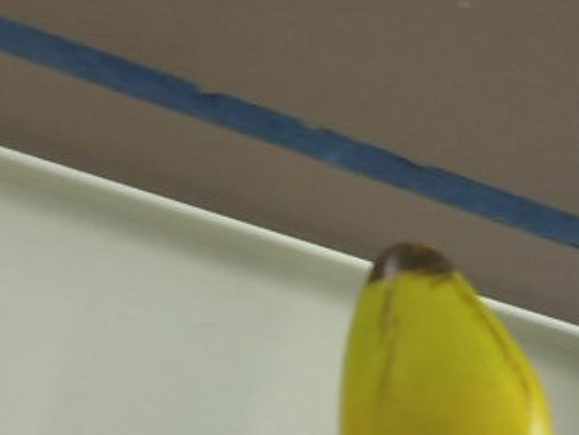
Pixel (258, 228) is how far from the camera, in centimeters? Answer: Its depth is about 25.4 cm.
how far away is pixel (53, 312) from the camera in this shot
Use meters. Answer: Around 0.252 m.
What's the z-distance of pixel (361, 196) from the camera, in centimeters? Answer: Roughly 26.3 cm from the viewpoint.
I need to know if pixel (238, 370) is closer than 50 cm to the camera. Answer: yes
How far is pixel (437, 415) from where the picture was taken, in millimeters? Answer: It's 115 mm away.
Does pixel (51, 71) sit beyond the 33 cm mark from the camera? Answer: no
